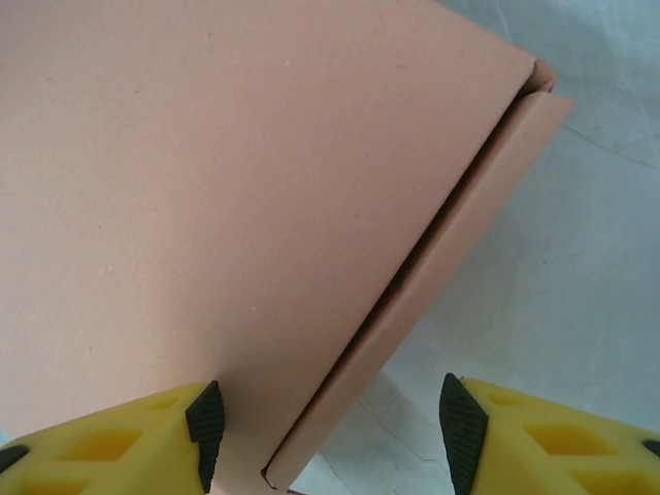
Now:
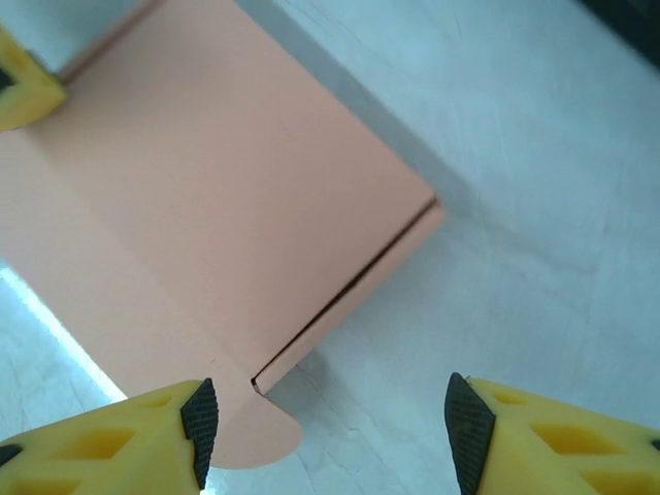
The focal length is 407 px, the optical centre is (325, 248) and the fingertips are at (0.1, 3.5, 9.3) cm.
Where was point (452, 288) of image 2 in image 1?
[580, 233]
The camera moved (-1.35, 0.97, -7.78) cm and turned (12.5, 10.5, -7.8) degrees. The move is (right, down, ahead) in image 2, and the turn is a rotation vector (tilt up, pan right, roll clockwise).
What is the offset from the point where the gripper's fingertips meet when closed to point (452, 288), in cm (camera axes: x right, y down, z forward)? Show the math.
In image 1: (580, 233)
Lens distortion: small
With the camera's turn undone = (580, 233) rotated by (-12.5, -10.5, 7.8) degrees = (484, 348)
Shift in y = 348 - 288 = 60 px
Pixels from centre = 348 - 248 = 100 px
Depth = (focal length * move down - pixels from centre * move ahead) / shift = (407 * 0.97 - 100 * (-7.78)) / 60 = (394.79 - (-778)) / 60 = 1172.79 / 60 = 19.5 cm
Right of the camera = (x - centre x) * depth / focal length = (452 - 325) * 19.5 / 407 = 6.1 cm
Down from the camera = (y - centre y) * depth / focal length = (288 - 248) * 19.5 / 407 = 1.9 cm
From the fingertips = (right, down, depth) - fingertips = (6.1, 1.9, 19.5) - (0.1, 3.5, 9.3) = (6.0, -1.6, 10.2) cm
Between the fingers? no
